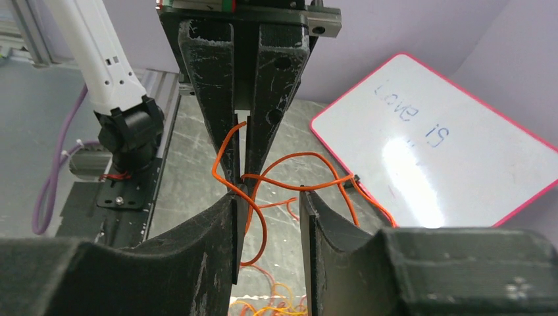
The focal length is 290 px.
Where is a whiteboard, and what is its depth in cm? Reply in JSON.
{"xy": [450, 164], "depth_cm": 54.6}
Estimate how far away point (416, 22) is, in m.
0.674
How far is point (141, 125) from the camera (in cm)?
42.5
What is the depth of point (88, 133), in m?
0.543
